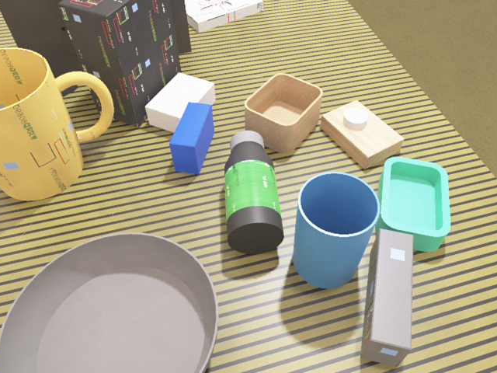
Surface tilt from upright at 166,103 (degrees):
90
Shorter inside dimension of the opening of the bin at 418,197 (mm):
42
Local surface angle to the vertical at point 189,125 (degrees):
90
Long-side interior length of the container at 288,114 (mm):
64
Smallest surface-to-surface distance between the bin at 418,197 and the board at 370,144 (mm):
15
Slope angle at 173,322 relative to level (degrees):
0
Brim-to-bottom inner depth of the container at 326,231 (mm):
70
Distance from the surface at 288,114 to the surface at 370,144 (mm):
94
